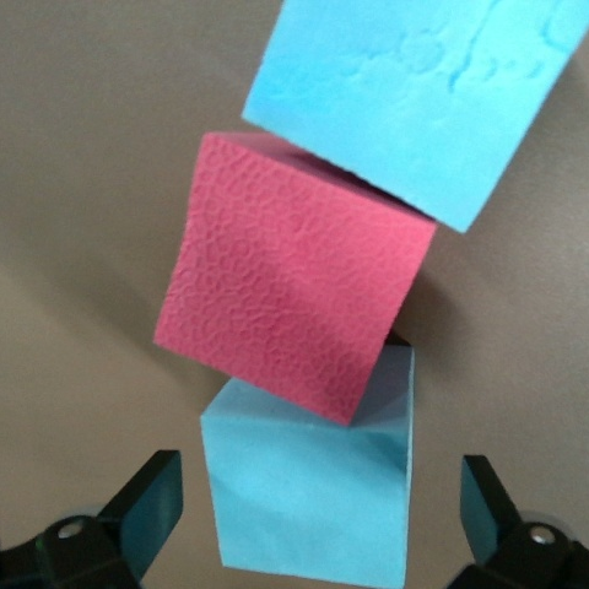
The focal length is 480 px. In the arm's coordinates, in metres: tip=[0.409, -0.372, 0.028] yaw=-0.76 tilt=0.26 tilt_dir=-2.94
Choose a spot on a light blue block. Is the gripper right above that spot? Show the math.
Light blue block: pixel (417, 95)
Going straight down, the gripper lands at: (322, 479)
Error right in the picture ~ 0.031 m
Error up in the picture ~ 0.119 m
Picture right, in the arm's axes = (cos(yaw), sin(yaw)) = (cos(-0.76), sin(-0.76)) = (0.725, -0.689)
Picture up, in the arm's axes = (-sin(yaw), cos(yaw)) = (0.689, 0.725)
Move = error right * picture right + error up * picture up = 0.031 * (0.725, -0.689) + 0.119 * (0.689, 0.725) = (0.104, 0.065) m
New position = tip + move = (0.409, -0.372) + (0.104, 0.065) = (0.513, -0.307) m
Length of the move = sqrt(0.104**2 + 0.065**2) = 0.123 m
Lined up (within 0.02 m)? 0.123 >= 0.02, so no
